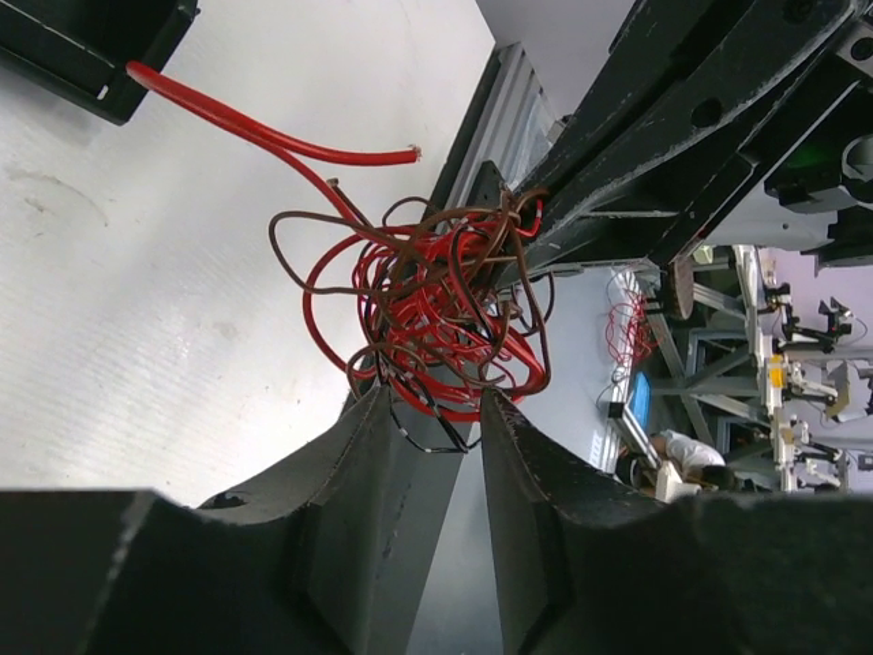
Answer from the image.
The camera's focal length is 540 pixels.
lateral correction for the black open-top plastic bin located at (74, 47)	Left
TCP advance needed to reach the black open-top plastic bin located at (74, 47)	0.168 meters
